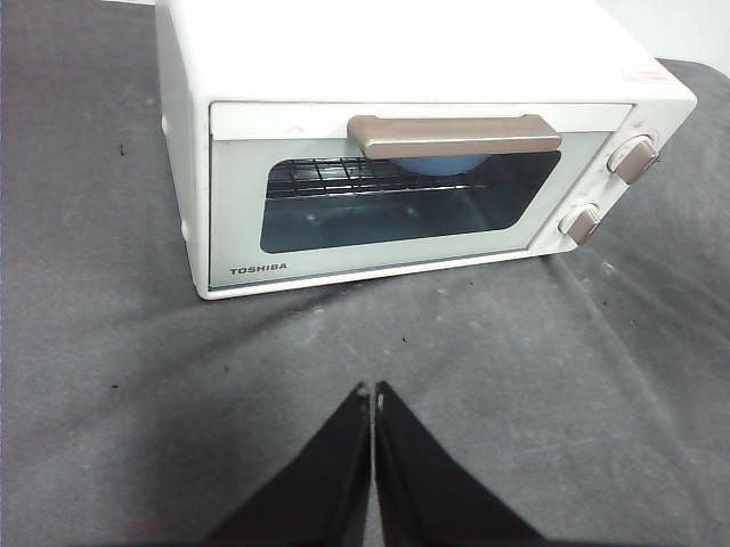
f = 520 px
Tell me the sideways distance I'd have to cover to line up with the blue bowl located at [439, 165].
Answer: 1.9 in right
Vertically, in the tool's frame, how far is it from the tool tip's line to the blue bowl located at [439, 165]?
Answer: 0.5 in up
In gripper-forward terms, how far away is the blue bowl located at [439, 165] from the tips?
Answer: 11.0 in
